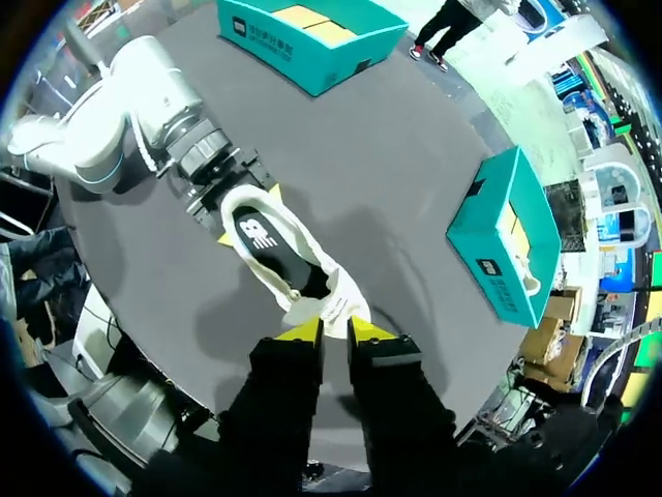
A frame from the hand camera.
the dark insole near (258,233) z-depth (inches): 11.9
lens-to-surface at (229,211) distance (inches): 9.4
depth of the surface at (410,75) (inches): 18.1
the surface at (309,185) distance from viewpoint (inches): 14.6
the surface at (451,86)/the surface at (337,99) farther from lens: surface at (451,86)
